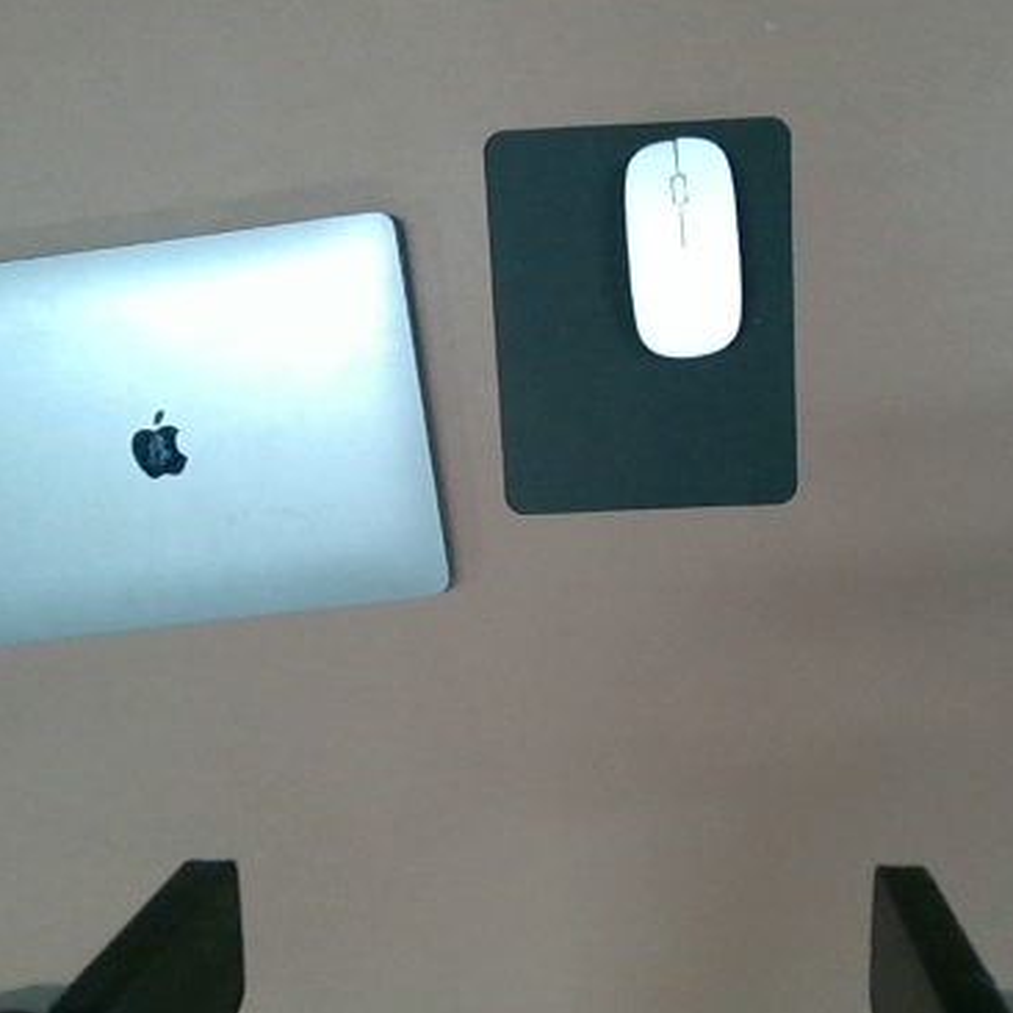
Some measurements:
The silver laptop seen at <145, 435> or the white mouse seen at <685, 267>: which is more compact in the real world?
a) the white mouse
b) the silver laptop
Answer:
a
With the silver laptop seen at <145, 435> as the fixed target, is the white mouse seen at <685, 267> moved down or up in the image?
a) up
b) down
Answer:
b
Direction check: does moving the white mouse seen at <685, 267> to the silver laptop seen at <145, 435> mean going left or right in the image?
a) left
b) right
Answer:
a
